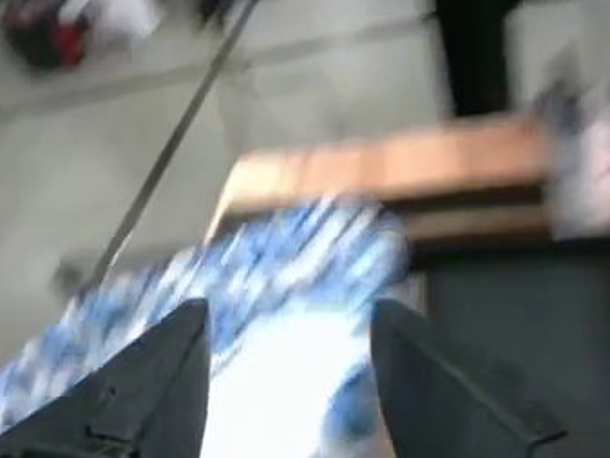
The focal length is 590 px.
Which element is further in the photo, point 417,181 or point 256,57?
point 256,57

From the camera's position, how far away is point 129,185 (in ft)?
7.570

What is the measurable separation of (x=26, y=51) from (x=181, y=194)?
2.010 m

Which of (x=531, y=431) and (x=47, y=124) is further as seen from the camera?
(x=47, y=124)

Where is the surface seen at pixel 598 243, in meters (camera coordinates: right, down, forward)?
(0.210, 0.010, 0.450)

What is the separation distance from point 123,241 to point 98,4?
6.291 feet

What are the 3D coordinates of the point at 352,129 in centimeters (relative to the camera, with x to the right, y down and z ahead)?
(15.4, -34.1, 203.1)

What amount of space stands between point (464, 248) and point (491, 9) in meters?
0.396

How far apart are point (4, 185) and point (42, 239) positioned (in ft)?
2.004

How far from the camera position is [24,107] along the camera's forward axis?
10.636 ft

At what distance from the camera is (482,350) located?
0.415 m

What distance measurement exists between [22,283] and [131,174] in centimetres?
61.2

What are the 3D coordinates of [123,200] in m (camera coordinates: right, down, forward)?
(-0.715, -0.114, 2.246)

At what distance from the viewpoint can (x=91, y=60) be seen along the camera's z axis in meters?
3.418

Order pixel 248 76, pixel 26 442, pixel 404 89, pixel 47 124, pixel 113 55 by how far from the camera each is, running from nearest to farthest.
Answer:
pixel 26 442 < pixel 404 89 < pixel 248 76 < pixel 47 124 < pixel 113 55

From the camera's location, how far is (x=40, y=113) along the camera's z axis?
10.226 feet

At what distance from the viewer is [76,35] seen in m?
3.363

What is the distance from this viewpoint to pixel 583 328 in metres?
0.406

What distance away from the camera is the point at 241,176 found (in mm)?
640

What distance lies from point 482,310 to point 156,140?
225.1cm

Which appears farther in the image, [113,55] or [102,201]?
[113,55]

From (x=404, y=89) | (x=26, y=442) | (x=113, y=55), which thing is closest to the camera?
(x=26, y=442)

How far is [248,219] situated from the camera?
0.581 m
